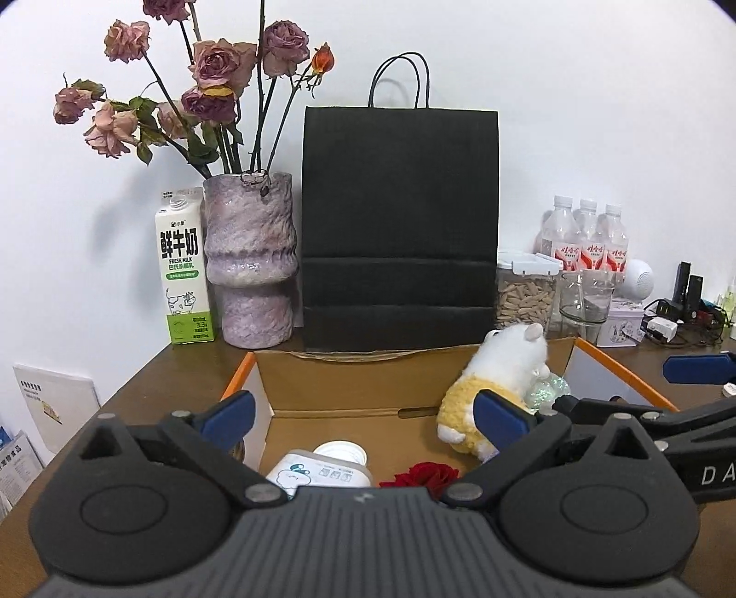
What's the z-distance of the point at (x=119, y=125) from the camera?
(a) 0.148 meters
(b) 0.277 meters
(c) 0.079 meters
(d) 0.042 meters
(b)
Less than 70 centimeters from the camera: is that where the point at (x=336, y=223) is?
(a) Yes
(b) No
(a)
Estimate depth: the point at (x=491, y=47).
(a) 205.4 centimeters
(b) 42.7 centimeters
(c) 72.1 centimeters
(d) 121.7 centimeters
(b)
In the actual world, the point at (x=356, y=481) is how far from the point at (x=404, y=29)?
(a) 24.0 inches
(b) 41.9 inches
(a)
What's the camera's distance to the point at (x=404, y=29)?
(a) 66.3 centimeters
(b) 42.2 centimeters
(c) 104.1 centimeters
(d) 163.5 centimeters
(b)
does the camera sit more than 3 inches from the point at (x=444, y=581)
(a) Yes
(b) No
(b)
